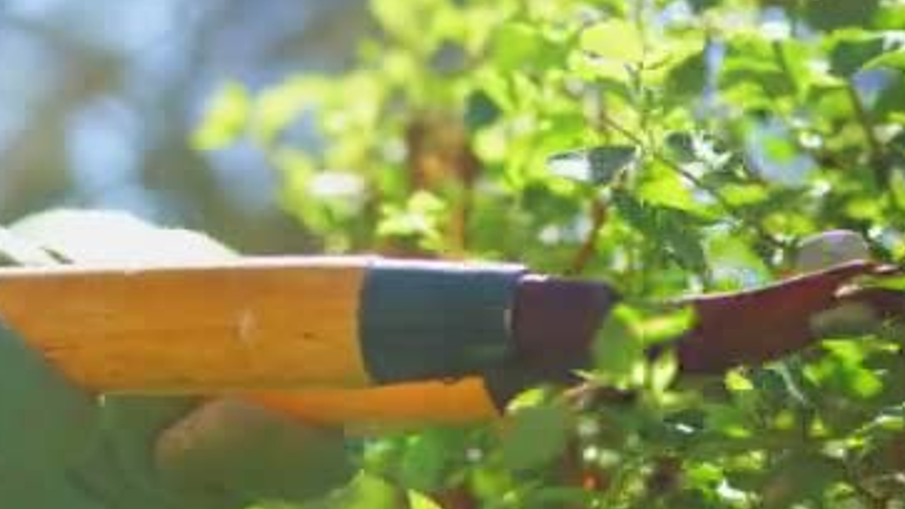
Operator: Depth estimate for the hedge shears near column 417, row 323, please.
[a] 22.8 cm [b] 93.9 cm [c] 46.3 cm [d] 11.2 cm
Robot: [b] 93.9 cm
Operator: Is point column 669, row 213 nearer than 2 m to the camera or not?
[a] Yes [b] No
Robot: [a] Yes
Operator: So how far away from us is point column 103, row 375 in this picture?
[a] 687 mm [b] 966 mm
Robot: [b] 966 mm
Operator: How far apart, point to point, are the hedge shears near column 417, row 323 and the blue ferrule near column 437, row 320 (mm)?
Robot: 6 mm
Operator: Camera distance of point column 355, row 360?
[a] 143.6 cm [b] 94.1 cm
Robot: [b] 94.1 cm
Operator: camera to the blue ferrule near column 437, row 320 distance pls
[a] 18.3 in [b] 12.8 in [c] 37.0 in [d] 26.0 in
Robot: [c] 37.0 in
